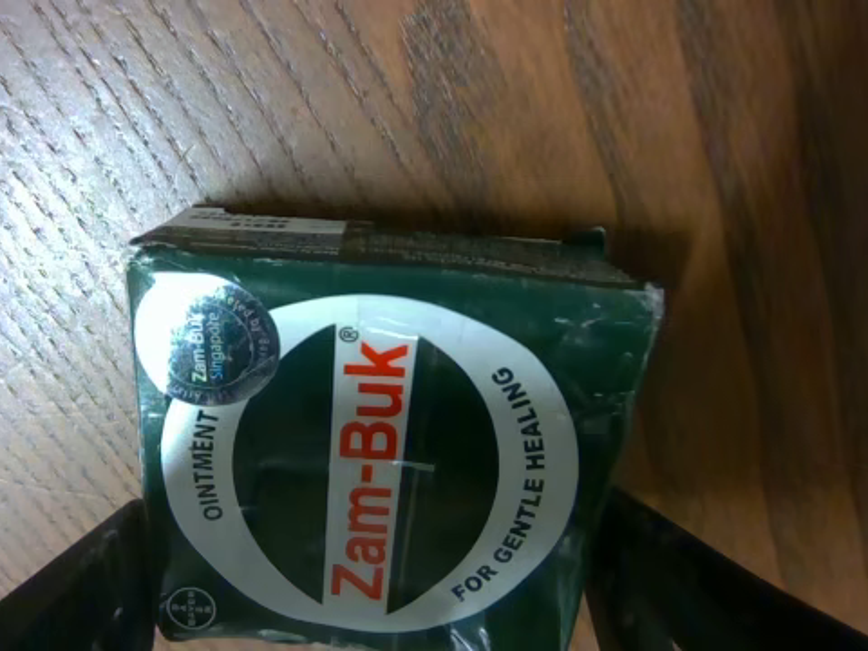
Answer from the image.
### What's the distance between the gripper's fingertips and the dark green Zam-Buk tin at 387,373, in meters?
0.039 meters

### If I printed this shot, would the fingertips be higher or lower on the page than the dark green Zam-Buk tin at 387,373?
lower

